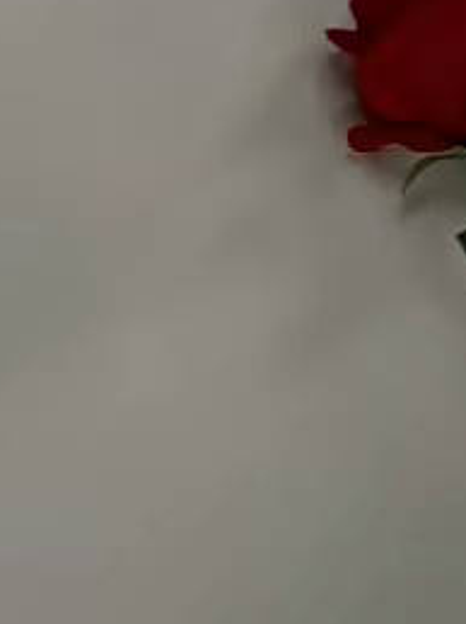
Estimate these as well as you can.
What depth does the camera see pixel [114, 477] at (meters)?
Approximately 0.23 m.

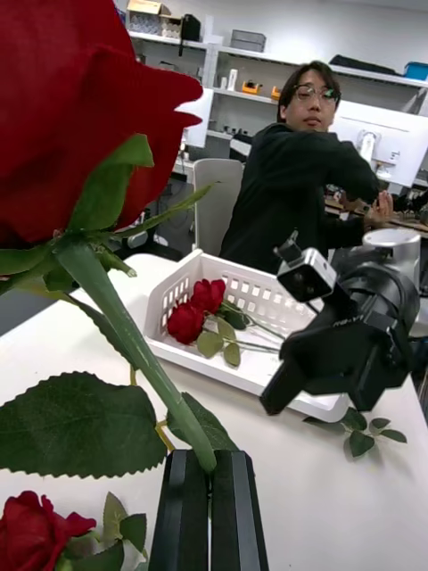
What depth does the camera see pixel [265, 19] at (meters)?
Approximately 4.73 m.

